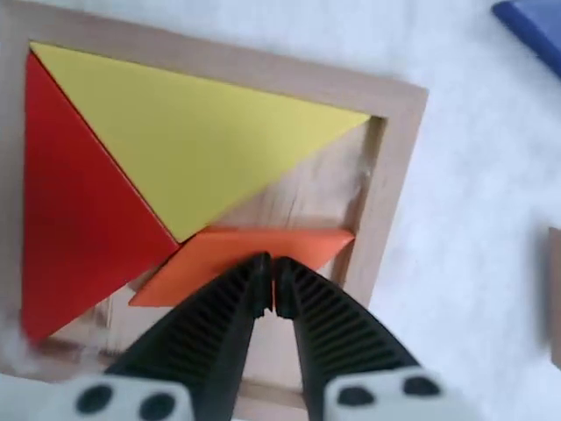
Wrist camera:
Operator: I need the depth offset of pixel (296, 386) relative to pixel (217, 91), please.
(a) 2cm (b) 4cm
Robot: (b)
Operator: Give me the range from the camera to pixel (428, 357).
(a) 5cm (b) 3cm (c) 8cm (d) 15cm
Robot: (d)
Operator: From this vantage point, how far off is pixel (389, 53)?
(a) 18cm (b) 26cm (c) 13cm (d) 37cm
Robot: (c)
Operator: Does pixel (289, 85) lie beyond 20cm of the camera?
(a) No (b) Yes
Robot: (a)
